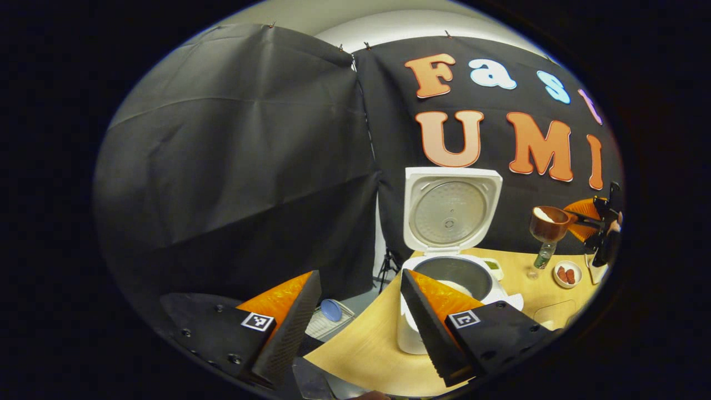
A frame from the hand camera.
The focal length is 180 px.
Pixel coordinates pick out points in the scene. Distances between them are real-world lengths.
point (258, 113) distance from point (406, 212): 54.8cm
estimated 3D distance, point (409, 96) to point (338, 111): 39.9cm
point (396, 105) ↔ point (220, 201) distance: 98.7cm
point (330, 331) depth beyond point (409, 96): 17.9cm
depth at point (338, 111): 73.5cm
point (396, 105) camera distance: 85.4cm
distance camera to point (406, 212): 40.9cm
